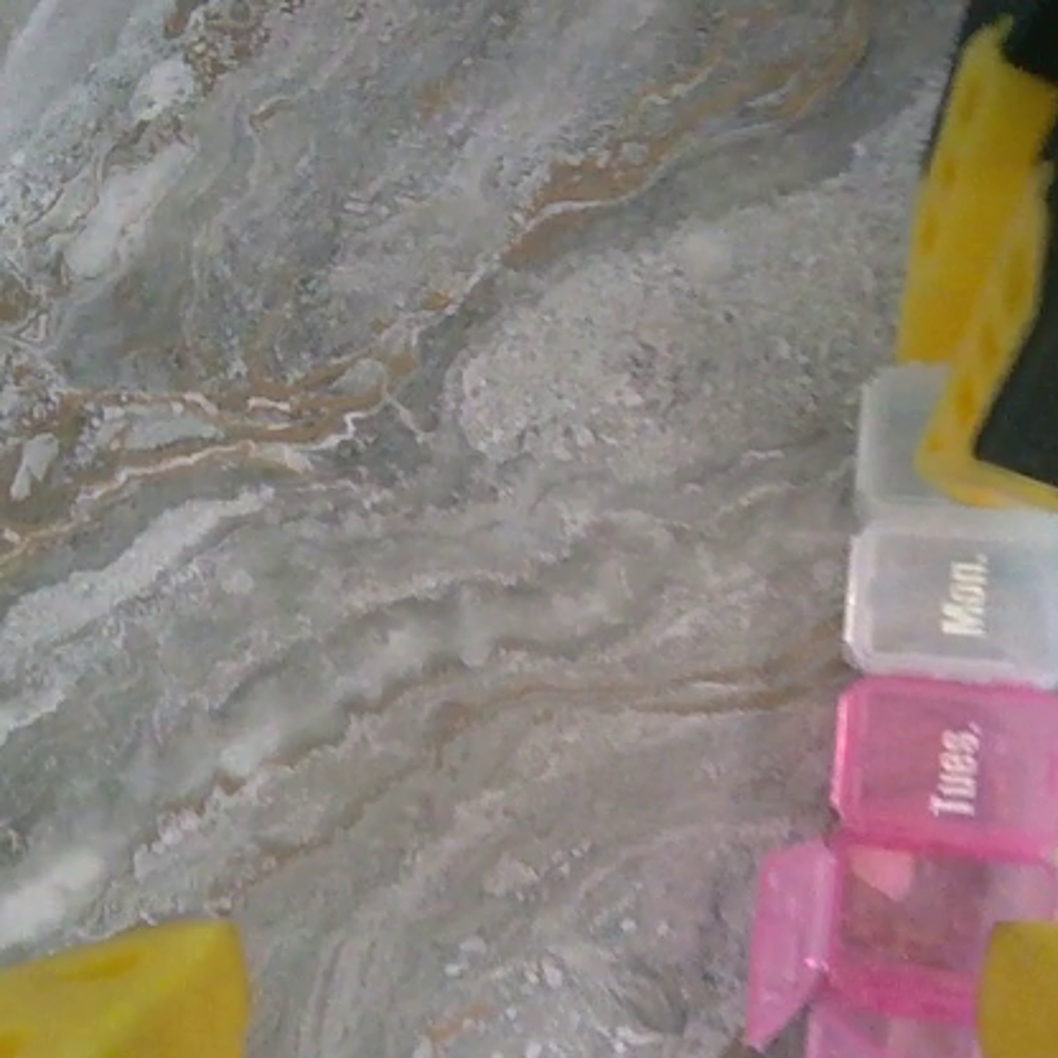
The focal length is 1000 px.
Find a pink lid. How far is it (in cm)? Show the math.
Pixel: (944, 766)
Edge pixels: (947, 847), (962, 685)
Apparent span = sqrt((962 - 947)^2 + (847 - 685)^2) = 163 px
Real span: about 2.9 cm
Distance from the camera = focal length * real span / apparent span = 1000 * 2.9 / 163 = 17.8 cm
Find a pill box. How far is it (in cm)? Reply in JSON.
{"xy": [967, 596], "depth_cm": 17.8}
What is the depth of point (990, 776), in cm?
17.4
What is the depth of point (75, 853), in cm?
21.6
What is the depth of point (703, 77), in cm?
21.9
